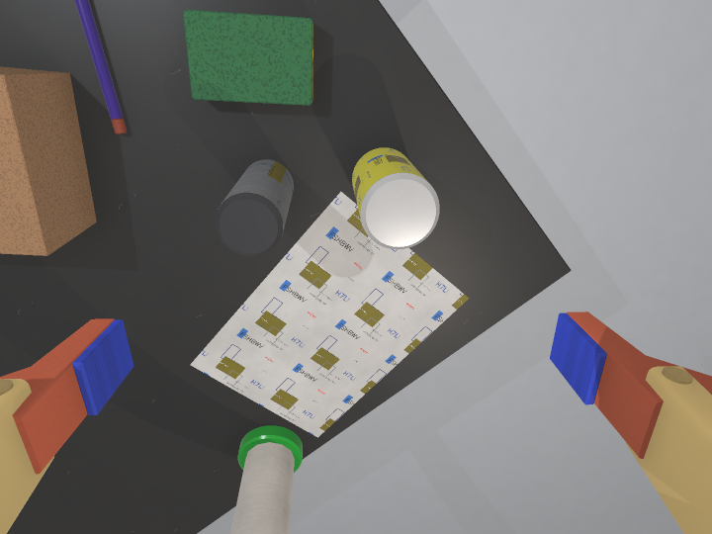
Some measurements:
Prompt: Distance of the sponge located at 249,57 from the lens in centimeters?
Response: 37.3 cm

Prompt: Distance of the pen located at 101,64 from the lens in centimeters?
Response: 38.5 cm

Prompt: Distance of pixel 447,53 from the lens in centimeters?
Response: 119.2 cm

